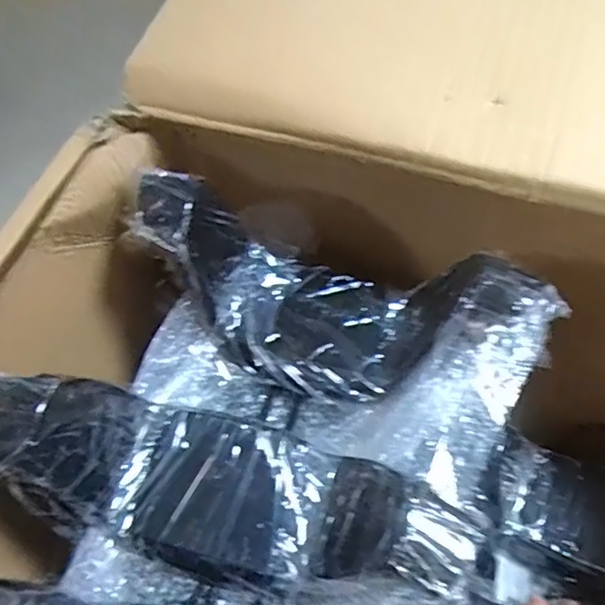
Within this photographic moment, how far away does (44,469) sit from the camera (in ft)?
1.102

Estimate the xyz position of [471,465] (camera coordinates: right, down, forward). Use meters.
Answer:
(0.111, 0.107, 0.379)

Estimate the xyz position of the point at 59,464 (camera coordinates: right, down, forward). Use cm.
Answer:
(-14.5, 9.7, 34.3)

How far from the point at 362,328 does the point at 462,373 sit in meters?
0.110

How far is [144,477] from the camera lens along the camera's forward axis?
410mm

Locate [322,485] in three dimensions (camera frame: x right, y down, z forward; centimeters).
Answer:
(1.5, 13.3, 41.8)

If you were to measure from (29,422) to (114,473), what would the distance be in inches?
3.74

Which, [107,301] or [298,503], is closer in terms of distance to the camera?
[298,503]

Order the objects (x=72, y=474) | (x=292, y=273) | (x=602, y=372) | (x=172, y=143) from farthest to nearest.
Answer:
(x=602, y=372) → (x=292, y=273) → (x=172, y=143) → (x=72, y=474)

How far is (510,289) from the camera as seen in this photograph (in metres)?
0.393

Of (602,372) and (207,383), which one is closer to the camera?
(207,383)

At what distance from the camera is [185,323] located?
0.474m

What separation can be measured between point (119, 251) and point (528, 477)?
1.549 ft

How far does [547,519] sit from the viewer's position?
1.931 ft

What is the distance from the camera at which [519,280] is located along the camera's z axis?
0.396m

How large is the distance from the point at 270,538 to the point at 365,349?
170mm

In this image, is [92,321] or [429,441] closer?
[429,441]

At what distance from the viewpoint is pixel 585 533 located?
579mm

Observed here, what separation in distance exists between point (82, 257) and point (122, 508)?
205 mm

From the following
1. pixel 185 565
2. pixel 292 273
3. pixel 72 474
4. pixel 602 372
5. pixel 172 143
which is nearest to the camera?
pixel 72 474

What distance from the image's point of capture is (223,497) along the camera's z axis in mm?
413

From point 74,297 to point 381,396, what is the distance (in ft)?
0.871

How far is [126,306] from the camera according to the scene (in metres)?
0.543
